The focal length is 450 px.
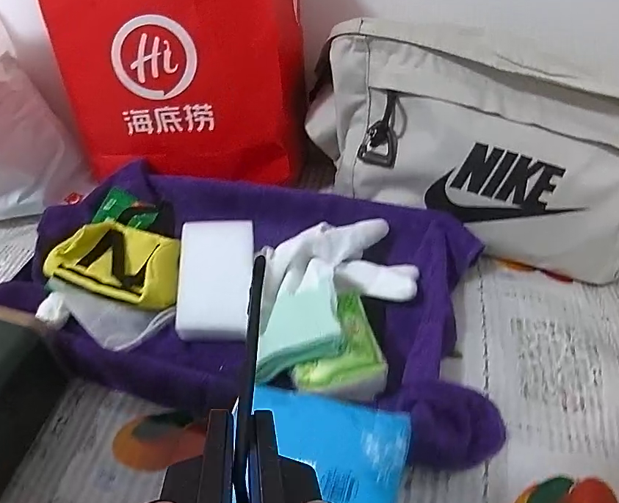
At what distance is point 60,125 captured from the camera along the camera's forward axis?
1.457 feet

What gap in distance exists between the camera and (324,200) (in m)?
0.39

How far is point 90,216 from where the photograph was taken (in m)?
0.39

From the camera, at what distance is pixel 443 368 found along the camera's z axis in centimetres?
29.3

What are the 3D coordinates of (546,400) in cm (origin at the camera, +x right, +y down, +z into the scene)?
(16.8, 9.6, 27.1)

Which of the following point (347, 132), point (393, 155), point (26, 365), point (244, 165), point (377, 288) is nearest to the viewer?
point (26, 365)

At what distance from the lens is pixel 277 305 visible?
1.010 feet

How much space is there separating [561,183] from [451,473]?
242 millimetres

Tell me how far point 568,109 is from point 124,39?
1.280 feet

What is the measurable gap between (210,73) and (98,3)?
129 mm

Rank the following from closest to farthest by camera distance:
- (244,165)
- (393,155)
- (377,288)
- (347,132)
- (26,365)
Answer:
1. (26,365)
2. (377,288)
3. (393,155)
4. (347,132)
5. (244,165)

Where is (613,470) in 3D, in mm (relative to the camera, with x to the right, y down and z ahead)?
(209, 132, 225)

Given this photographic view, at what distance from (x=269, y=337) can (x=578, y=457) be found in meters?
0.22

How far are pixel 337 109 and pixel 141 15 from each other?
19.4 centimetres

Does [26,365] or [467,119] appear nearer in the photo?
[26,365]

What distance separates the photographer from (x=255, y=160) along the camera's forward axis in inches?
16.90

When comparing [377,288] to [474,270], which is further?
[474,270]

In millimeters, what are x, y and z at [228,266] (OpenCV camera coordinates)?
(-54, 10, 303)

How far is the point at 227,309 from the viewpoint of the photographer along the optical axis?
29.0cm

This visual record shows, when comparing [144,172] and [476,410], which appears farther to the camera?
[144,172]

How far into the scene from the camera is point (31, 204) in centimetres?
42.9

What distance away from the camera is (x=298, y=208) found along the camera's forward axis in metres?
0.40

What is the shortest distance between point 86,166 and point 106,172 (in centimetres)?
3.8
